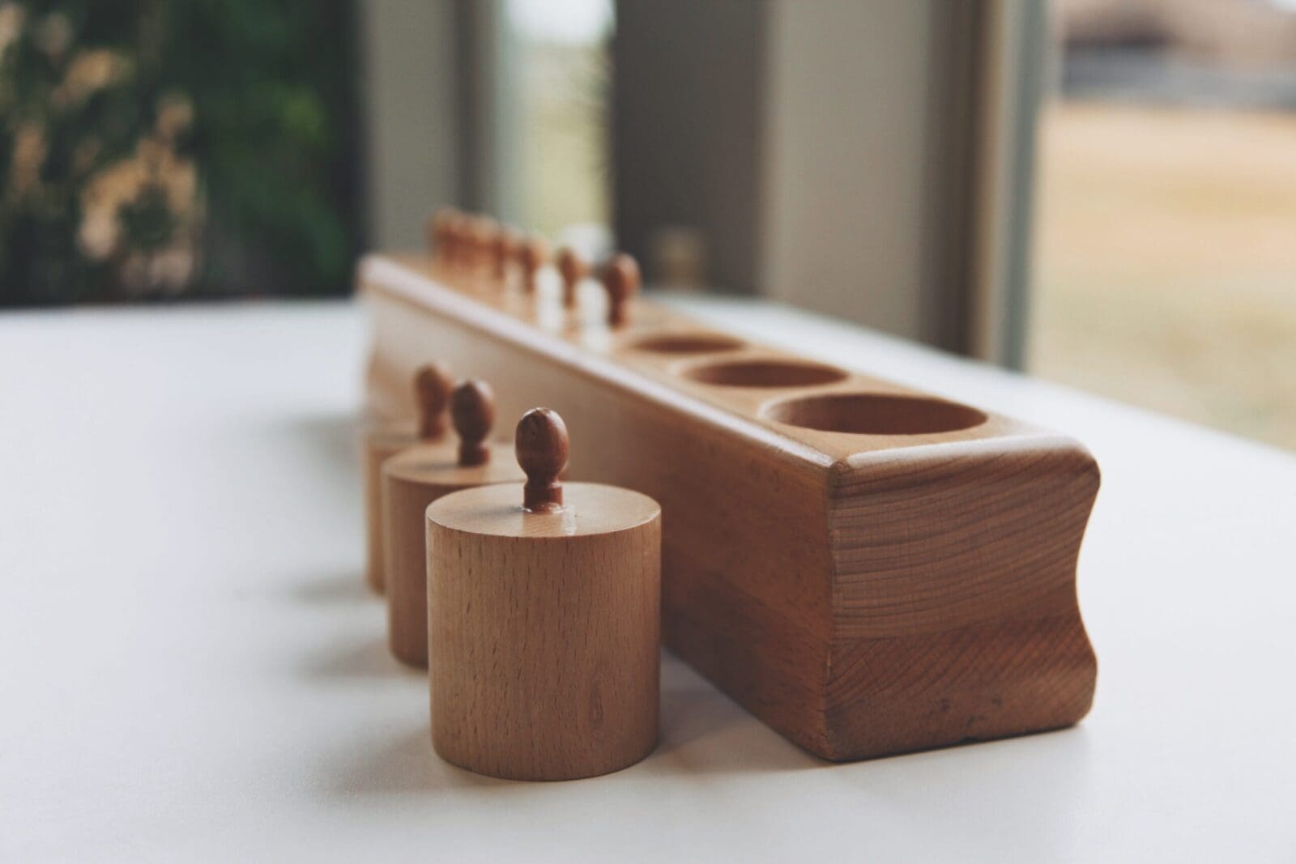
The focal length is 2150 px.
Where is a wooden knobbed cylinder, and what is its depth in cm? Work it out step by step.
Position in the image: (544, 621)
Opposite edges: (542, 408), (544, 779)
Apparent size = √((544 - 542)² + (779 - 408)²) = 371 px
True size ≈ 9.0 cm
Depth = focal length × true size / apparent size = 2150 × 9.0 / 371 = 52.2 cm
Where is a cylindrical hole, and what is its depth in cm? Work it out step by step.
Position in the image: (876, 414)
Opposite edges: (765, 410), (985, 419)
Apparent size = √((985 - 765)² + (419 - 410)²) = 220 px
True size ≈ 6.2 cm
Depth = focal length × true size / apparent size = 2150 × 6.2 / 220 = 60.6 cm
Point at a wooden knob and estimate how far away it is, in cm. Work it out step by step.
Position in the image: (542, 457)
Opposite edges: (541, 408), (542, 512)
Apparent size = √((542 - 541)² + (512 - 408)²) = 104 px
True size ≈ 2.6 cm
Depth = focal length × true size / apparent size = 2150 × 2.6 / 104 = 53.8 cm
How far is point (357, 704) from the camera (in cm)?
56.9
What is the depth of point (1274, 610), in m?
0.627
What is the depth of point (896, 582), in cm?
52.2
